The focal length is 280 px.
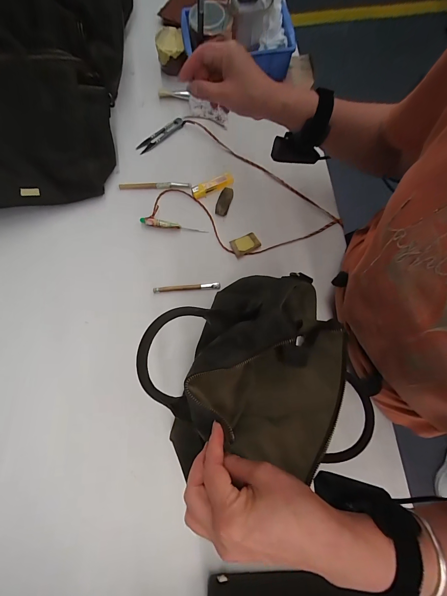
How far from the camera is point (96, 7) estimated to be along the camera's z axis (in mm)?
428

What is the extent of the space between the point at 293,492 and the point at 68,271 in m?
0.45

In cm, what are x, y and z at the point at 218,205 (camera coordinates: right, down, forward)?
(-1.0, -16.5, 50.5)

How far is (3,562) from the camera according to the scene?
0.40 metres

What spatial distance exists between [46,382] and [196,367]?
0.29m

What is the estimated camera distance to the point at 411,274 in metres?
0.24

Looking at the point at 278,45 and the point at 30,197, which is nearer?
the point at 30,197

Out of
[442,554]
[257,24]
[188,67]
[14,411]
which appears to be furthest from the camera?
[257,24]

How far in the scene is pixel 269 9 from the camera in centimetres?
52.1

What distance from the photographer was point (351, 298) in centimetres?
34.6

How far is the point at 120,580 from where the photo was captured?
38.6 centimetres

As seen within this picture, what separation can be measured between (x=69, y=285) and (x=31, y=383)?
0.17m

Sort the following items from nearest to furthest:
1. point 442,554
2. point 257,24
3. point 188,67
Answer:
point 442,554
point 188,67
point 257,24

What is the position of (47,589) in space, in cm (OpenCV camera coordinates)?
(-23.8, 39.2, 38.3)

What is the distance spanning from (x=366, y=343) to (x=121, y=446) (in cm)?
37.8

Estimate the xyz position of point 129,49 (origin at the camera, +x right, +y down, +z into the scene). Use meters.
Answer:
(-0.221, -0.587, 0.672)

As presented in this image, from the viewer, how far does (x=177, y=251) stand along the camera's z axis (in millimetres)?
499

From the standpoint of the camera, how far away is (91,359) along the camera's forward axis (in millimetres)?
457

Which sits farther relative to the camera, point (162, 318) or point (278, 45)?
point (278, 45)

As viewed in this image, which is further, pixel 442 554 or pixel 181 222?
pixel 181 222

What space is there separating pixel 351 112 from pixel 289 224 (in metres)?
0.18

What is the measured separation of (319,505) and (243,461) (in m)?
0.07

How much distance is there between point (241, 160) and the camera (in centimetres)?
52.8
